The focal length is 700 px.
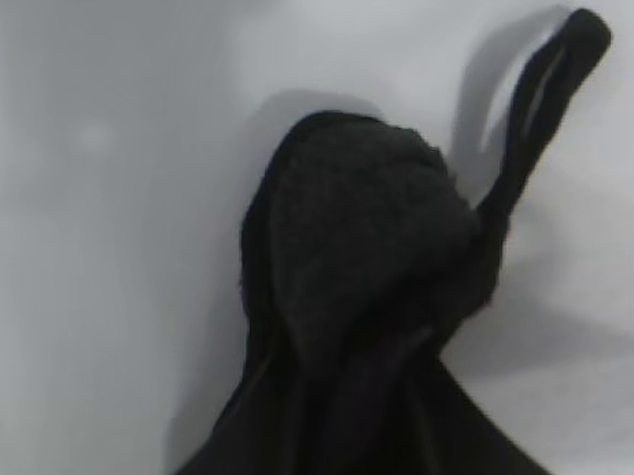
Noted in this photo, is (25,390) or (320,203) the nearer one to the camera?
(320,203)

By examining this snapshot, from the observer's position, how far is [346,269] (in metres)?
0.111

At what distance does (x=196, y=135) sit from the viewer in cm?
14.2

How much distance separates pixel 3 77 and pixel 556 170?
0.377ft

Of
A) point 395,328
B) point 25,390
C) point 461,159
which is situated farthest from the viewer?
point 25,390

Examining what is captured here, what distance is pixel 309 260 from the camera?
0.376 feet

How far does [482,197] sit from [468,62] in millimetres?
25

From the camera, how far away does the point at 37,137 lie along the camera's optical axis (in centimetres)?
15.1

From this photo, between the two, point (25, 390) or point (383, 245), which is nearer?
point (383, 245)

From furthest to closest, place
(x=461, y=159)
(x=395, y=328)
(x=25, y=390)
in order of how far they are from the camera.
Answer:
(x=25, y=390) > (x=461, y=159) > (x=395, y=328)

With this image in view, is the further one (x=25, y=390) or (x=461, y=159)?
(x=25, y=390)

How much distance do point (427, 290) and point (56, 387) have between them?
86mm

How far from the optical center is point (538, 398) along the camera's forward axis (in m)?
0.130

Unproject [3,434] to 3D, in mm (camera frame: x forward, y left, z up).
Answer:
(156, 67, -42)

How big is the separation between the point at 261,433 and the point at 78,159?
0.085 meters

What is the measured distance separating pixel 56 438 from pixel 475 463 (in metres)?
0.105

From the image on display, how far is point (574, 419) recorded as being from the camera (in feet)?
0.423

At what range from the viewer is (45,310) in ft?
0.500

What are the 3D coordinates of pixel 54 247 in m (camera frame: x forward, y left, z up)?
(0.151, 0.055, -0.002)

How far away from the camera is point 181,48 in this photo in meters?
0.141

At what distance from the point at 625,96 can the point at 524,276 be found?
0.120 ft

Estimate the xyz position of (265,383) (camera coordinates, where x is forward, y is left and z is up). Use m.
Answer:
(0.100, 0.007, -0.020)

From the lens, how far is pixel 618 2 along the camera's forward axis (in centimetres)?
12.2
